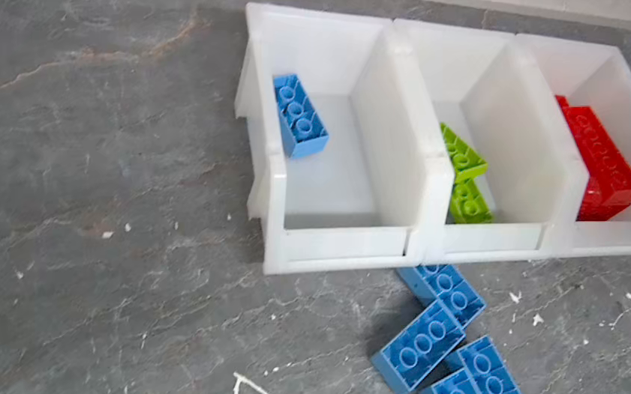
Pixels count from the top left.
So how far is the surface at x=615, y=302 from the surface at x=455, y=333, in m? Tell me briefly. Somewhere around 0.187 m.
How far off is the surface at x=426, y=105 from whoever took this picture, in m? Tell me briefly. Estimated at 0.383 m.
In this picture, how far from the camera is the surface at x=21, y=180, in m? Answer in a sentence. I'd say 0.344 m.
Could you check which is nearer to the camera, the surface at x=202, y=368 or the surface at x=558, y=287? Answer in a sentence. I'd say the surface at x=202, y=368.
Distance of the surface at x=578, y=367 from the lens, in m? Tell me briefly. Close to 0.407 m.
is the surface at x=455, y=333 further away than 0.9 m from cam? no
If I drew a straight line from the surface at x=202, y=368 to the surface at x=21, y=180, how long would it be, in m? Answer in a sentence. It's about 0.176 m.
